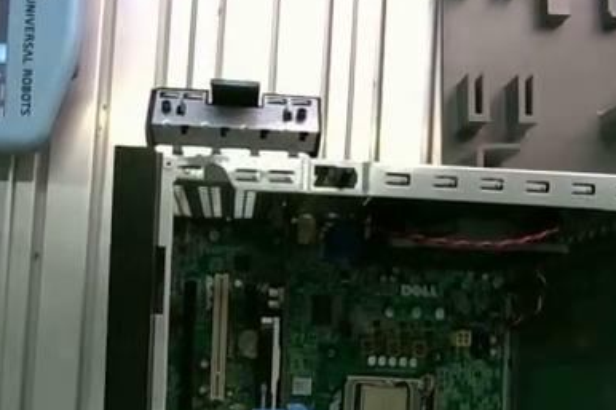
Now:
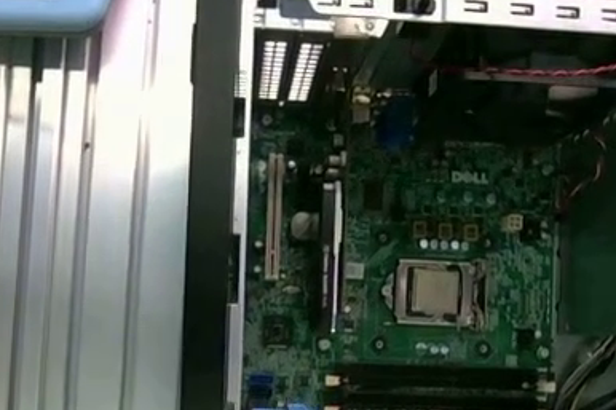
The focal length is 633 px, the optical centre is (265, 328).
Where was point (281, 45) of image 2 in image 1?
[215, 188]
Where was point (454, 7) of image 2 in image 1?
[375, 180]
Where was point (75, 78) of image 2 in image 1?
[23, 190]
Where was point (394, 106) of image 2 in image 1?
[341, 225]
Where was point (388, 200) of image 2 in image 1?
[337, 314]
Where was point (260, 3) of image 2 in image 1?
[185, 168]
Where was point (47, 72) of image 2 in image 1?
out of view
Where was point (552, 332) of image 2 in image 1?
out of view
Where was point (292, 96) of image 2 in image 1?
[238, 216]
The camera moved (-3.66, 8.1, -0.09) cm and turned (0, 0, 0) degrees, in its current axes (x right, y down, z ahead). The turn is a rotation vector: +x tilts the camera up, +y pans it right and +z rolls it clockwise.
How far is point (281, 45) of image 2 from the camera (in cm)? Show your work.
In image 1: (215, 188)
Lens distortion: small
Corrected for the turn = (215, 188) rotated by (0, 0, 0) degrees = (215, 188)
Shift in y = 188 − 45 = 143 px
Pixels from centre = 188 − 328 = -140 px
Depth = (focal length × move down − pixels from centre × move ahead) ÷ shift = (633 × 8.1 − (-140) × (-0.09)) ÷ 143 = (5127.3 − 12.6) ÷ 143 = 5114.7 ÷ 143 = 35.8 cm
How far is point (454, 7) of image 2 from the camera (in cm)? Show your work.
In image 1: (375, 180)
Lens distortion: small
Corrected for the turn = (375, 180) rotated by (0, 0, 0) degrees = (375, 180)
Shift in y = 180 − 7 = 173 px
Pixels from centre = 180 − 328 = -148 px
Depth = (focal length × move down − pixels from centre × move ahead) ÷ shift = (633 × 8.1 − (-148) × (-0.09)) ÷ 173 = (5127.3 − 13.32) ÷ 173 = 5113.98 ÷ 173 = 29.6 cm
